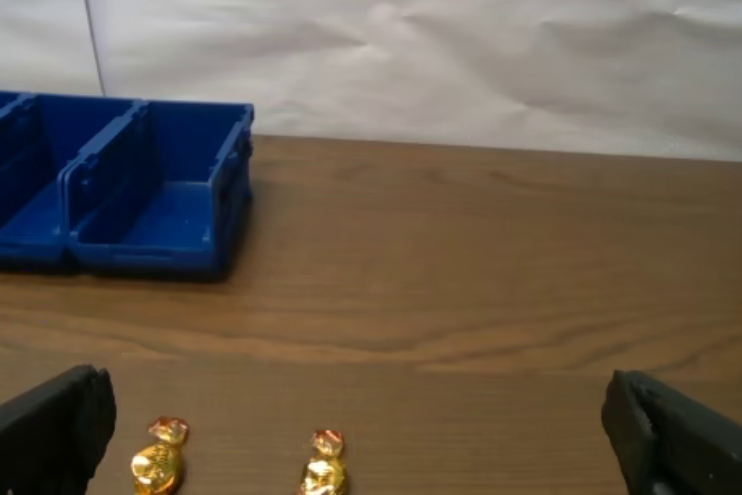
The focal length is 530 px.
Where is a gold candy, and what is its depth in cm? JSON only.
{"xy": [157, 465], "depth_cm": 24.2}
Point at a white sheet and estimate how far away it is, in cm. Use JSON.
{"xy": [610, 33], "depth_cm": 55.6}
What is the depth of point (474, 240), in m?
0.45
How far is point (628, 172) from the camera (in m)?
0.59
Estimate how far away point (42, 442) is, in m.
0.08
